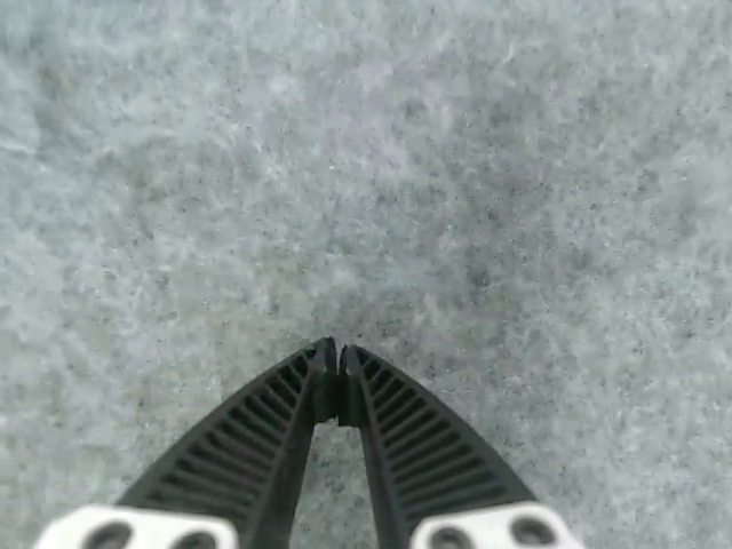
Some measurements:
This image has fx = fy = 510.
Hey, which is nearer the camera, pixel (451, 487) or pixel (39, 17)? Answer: Pixel (451, 487)
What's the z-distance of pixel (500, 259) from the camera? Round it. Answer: 15 centimetres
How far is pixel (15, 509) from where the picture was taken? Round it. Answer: 12 centimetres
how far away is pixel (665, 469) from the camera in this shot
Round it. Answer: 15 centimetres
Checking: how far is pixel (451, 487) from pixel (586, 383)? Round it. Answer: 8 centimetres
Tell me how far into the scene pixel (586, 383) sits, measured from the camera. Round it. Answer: 15 centimetres
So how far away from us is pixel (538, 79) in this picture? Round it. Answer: 16 centimetres
